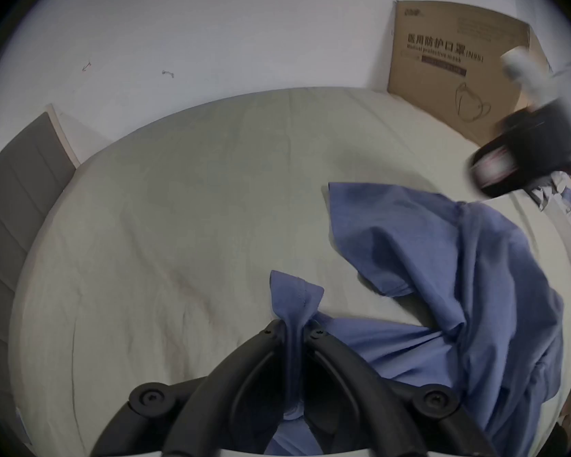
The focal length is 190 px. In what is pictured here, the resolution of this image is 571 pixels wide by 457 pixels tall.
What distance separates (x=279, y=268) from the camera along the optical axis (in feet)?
0.523

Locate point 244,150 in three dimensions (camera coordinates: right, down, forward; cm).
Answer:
(-6.6, -12.4, 29.1)

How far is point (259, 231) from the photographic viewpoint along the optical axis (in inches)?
7.29

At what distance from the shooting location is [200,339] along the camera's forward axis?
12.3 cm

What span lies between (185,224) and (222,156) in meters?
0.140

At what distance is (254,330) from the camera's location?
0.418 ft

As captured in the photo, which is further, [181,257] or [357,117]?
[357,117]

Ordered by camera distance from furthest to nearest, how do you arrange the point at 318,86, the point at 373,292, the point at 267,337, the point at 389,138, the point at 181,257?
1. the point at 318,86
2. the point at 389,138
3. the point at 181,257
4. the point at 373,292
5. the point at 267,337

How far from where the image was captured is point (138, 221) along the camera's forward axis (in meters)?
0.211

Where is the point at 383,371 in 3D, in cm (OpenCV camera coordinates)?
(6.2, 9.1, 9.1)

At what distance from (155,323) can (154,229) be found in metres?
0.113

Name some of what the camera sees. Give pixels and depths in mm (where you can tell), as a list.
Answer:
- blue shirt (445, 294): 119 mm
- grey padded headboard (4, 206)

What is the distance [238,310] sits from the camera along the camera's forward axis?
0.138m

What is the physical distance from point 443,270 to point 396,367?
0.098 m

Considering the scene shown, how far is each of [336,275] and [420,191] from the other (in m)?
0.167

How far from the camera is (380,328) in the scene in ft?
0.374

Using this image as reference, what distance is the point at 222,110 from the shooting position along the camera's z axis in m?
0.476

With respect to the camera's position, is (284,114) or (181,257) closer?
(181,257)
